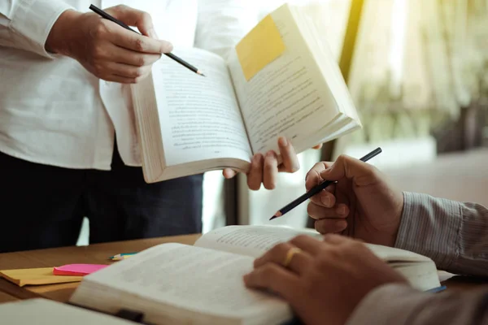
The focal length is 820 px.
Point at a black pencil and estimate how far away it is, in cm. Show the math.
Pixel: (131, 29)
Opposite edges: (89, 5), (204, 75)
Size in the image = √((204 − 89)² + (75 − 5)²) = 135 px
Actual size ≈ 16.3 cm
Depth = focal length × actual size ÷ size in the image = 820 × 16.3 ÷ 135 = 99.0 cm
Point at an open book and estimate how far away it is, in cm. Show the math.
Pixel: (242, 100)
Opposite edges: (140, 137), (338, 67)
Size in the image = √((338 − 140)² + (137 − 67)²) = 210 px
Actual size ≈ 27.3 cm
Depth = focal length × actual size ÷ size in the image = 820 × 27.3 ÷ 210 = 106.6 cm
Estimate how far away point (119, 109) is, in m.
1.12
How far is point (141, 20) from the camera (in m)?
1.04
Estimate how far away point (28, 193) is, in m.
1.10
